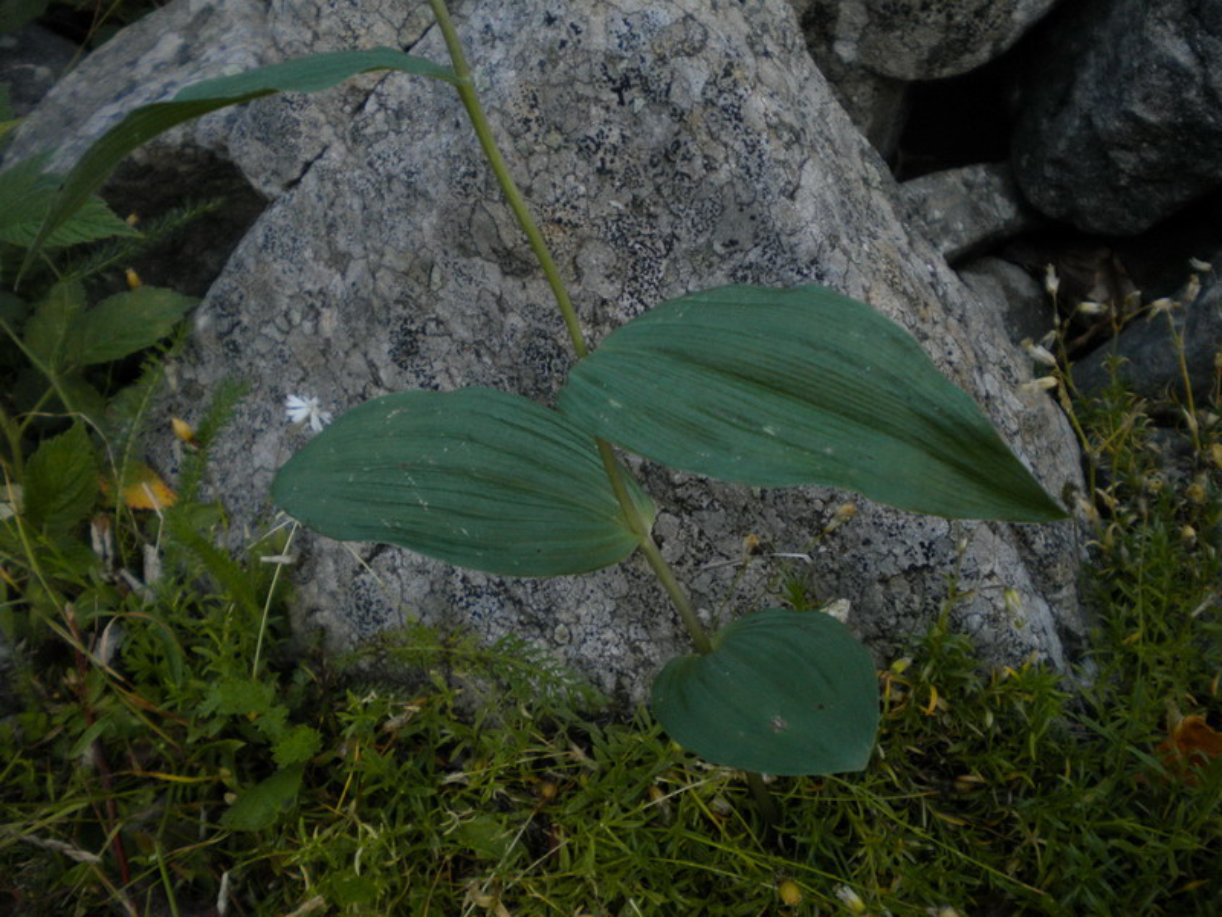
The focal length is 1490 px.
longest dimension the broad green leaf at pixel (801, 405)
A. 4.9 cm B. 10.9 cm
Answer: B. 10.9 cm
